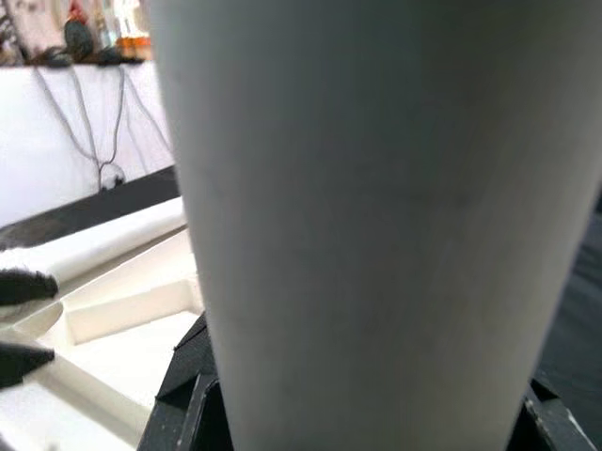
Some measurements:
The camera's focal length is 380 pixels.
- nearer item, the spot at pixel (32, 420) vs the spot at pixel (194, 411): spot at pixel (194, 411)
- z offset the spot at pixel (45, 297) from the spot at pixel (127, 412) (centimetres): 3.8
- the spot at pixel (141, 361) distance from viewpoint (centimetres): 27.7
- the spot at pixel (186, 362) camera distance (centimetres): 7.4
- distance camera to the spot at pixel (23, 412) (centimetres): 23.9
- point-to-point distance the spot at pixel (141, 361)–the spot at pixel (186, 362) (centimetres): 23.6
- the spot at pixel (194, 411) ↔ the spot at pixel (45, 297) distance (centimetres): 26.5
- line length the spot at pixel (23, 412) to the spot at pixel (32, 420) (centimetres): 1.0
